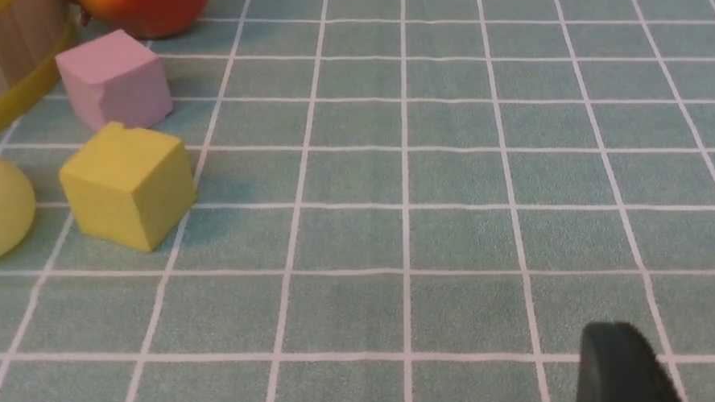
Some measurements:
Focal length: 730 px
the yellow cube - width: 2 inches.
the yellow cube camera depth: 11 inches.
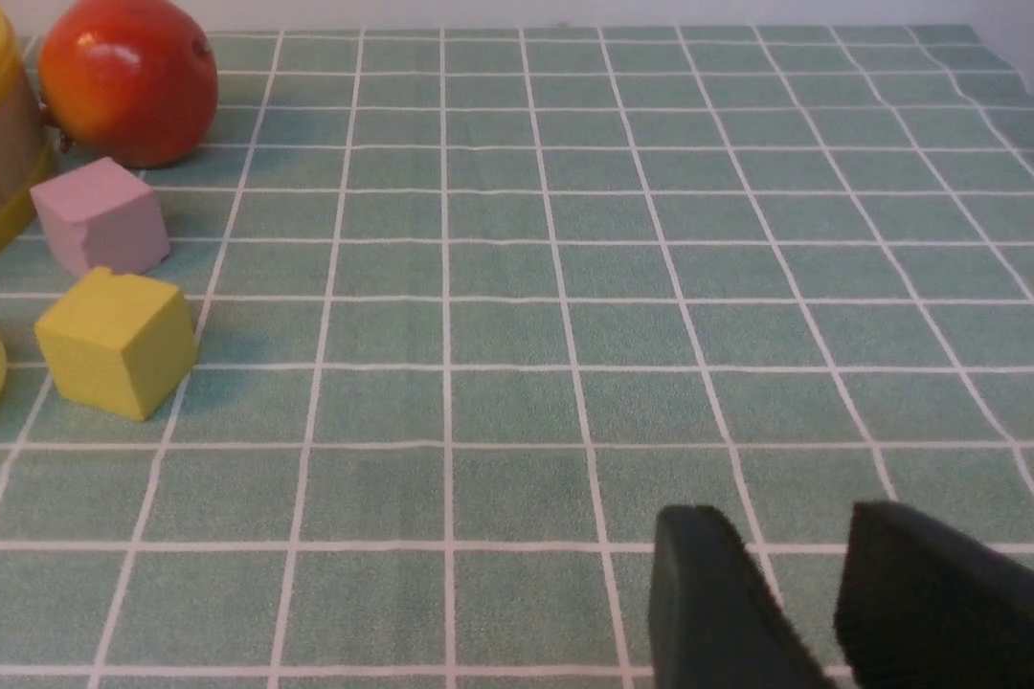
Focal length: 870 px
the yellow cube camera depth: 11 inches.
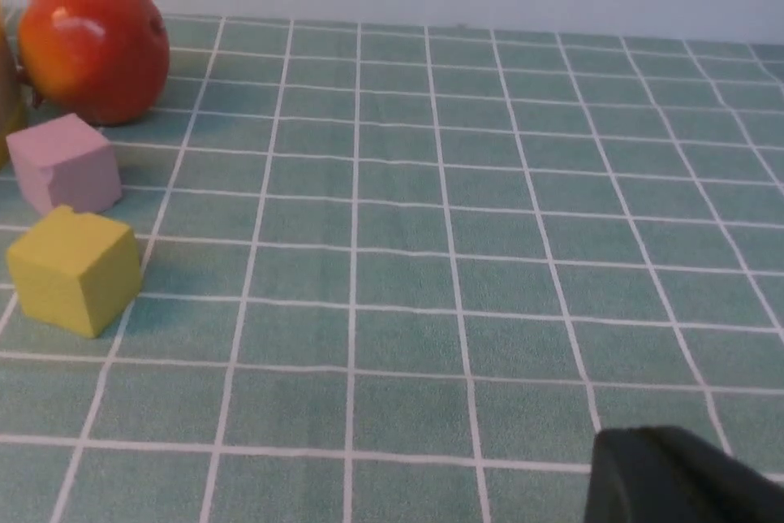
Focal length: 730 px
the yellow cube camera depth: 11 inches.
